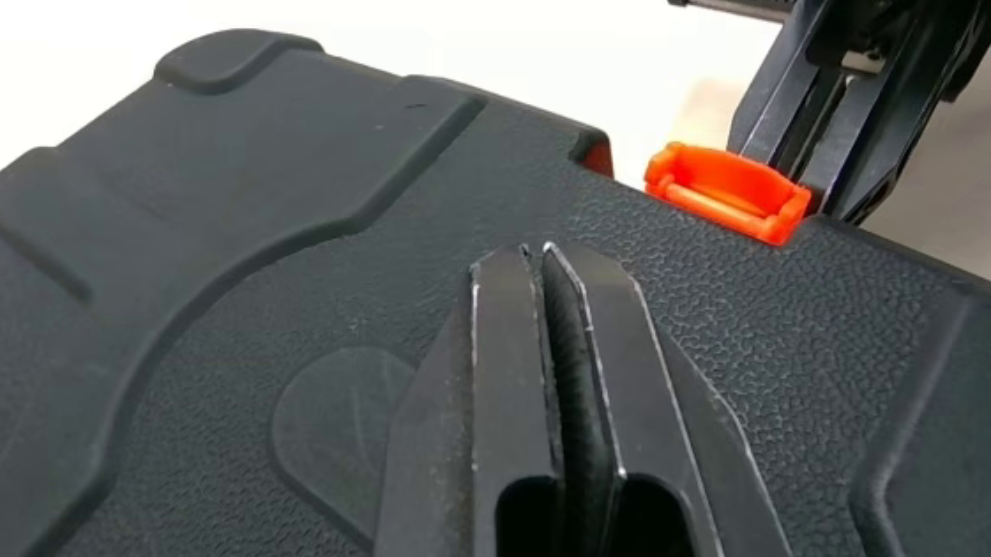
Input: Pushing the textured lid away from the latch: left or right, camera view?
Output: Left
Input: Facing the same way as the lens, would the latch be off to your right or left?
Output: Right
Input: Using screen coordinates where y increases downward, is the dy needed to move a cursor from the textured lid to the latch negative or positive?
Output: Negative
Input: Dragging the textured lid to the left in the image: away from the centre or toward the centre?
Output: Away from the centre
